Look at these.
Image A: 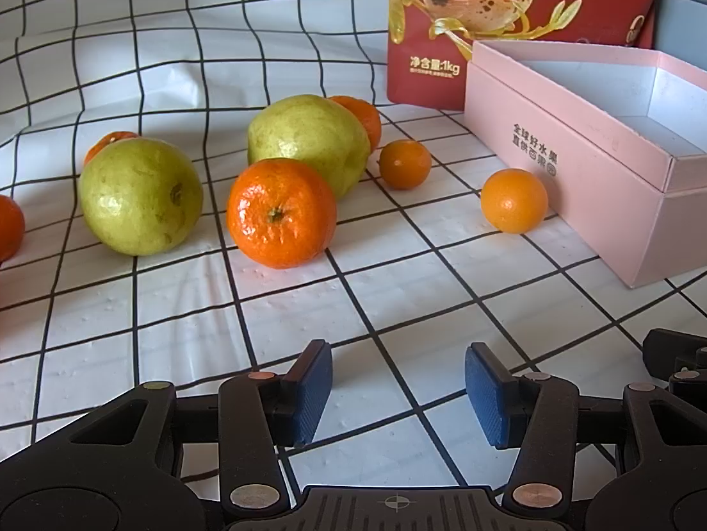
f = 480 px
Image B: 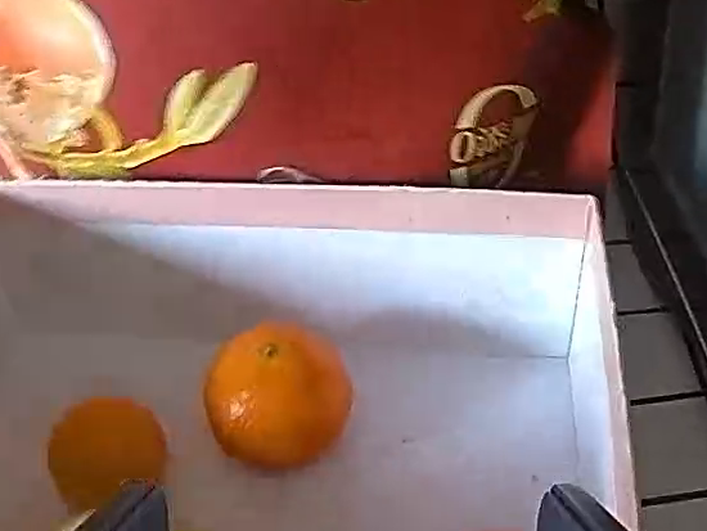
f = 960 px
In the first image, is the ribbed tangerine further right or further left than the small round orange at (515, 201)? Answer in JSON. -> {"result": "left"}
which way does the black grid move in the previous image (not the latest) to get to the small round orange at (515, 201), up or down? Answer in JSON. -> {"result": "up"}
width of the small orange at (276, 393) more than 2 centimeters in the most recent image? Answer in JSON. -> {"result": true}
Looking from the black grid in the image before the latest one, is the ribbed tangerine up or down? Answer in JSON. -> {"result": "up"}
